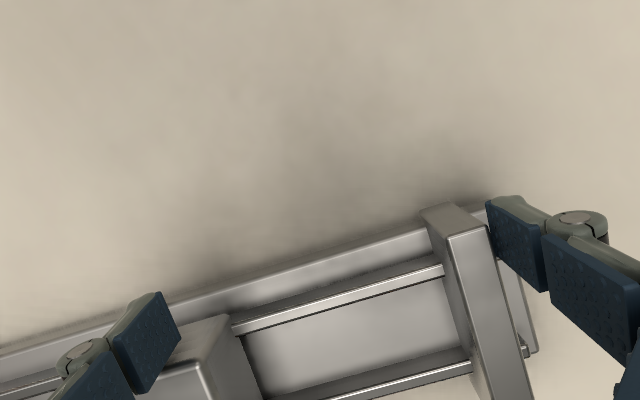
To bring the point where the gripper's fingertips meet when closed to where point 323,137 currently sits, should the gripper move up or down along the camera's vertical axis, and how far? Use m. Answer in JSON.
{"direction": "up", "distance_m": 0.063}

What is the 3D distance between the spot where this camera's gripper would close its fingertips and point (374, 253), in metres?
0.044

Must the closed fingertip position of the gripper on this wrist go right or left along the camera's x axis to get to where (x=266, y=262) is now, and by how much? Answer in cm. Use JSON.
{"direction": "left", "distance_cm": 3.2}

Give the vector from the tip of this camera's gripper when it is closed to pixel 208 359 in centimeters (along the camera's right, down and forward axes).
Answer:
(-4.8, 3.5, -0.3)

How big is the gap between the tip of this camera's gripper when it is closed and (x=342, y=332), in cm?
5.9

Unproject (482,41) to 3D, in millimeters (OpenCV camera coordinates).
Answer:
(80, -78, 198)

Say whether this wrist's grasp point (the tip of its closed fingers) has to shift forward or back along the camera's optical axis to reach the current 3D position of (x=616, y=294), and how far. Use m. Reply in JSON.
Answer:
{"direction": "back", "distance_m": 0.076}

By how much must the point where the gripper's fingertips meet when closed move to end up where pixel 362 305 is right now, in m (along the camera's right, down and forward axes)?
(0.020, 0.024, 0.040)

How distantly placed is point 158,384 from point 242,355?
0.046 metres

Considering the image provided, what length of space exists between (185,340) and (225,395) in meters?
0.031

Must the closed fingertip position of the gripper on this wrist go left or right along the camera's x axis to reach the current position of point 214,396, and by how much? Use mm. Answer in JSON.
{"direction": "left", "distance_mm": 45}

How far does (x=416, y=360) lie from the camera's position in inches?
8.18

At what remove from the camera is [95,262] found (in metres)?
0.226

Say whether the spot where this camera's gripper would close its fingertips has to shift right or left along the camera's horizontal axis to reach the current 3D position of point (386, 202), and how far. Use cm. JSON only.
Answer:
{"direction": "right", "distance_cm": 3.3}

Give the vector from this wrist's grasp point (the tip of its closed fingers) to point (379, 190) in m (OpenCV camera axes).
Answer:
(0.029, -0.036, 0.045)

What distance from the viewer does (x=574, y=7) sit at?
0.635 ft

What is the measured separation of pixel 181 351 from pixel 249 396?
0.144 ft

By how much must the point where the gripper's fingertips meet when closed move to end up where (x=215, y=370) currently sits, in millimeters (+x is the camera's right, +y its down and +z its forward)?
(-46, 41, 0)

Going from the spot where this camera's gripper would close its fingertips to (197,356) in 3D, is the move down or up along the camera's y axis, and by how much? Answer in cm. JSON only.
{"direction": "down", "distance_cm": 3.3}

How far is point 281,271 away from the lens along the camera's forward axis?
0.679ft
